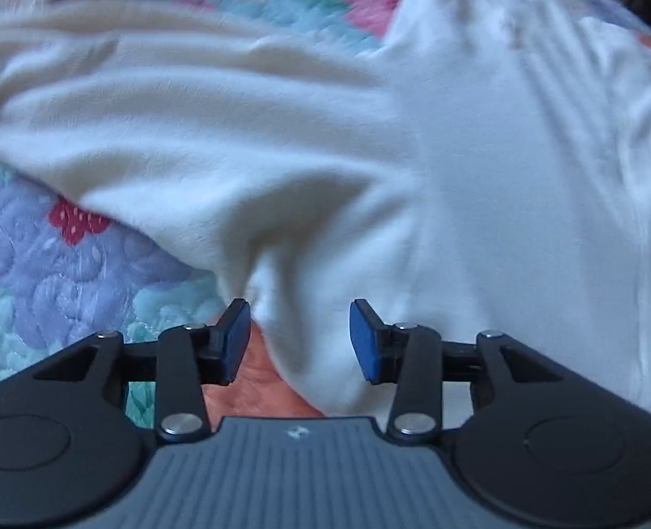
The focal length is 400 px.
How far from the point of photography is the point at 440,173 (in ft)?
0.794

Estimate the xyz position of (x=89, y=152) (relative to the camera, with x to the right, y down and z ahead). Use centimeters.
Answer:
(-13.7, -6.3, 19.5)

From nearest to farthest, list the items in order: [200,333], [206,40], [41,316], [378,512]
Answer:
[378,512] → [200,333] → [41,316] → [206,40]

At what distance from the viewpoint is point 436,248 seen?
8.74 inches

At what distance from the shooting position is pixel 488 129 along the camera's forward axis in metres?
0.267

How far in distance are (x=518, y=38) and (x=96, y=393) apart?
1.460ft

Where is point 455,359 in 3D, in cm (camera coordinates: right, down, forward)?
(3.4, 2.5, 9.7)

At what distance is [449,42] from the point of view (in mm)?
300

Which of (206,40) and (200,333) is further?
(206,40)

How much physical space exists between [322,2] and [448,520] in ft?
1.314

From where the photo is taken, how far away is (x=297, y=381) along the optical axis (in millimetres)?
186

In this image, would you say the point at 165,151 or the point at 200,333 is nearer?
the point at 200,333

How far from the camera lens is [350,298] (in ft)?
0.673

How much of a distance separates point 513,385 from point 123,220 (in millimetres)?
198

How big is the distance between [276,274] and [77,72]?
21.4 centimetres

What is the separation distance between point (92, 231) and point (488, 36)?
381mm

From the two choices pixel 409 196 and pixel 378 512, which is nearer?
pixel 378 512

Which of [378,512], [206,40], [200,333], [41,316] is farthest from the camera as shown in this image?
[206,40]

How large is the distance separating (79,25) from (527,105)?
388 millimetres

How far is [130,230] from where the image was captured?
0.209 meters

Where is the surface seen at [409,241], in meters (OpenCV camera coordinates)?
(0.048, -0.013, 0.220)

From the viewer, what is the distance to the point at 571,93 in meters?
0.317

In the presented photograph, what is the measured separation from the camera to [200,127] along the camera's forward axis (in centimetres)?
22.0
